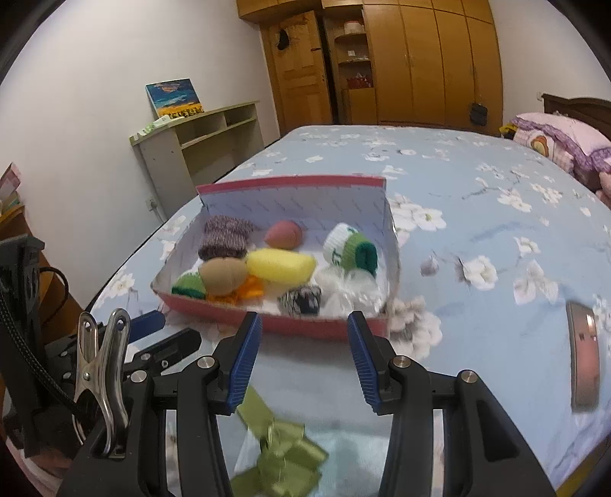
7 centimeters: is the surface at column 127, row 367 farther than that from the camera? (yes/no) Yes
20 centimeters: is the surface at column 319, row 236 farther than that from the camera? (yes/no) Yes
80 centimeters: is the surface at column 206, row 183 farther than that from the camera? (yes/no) Yes
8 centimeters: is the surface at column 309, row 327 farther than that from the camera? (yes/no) Yes
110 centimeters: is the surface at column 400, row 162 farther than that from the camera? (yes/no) No
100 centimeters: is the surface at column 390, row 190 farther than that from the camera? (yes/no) No
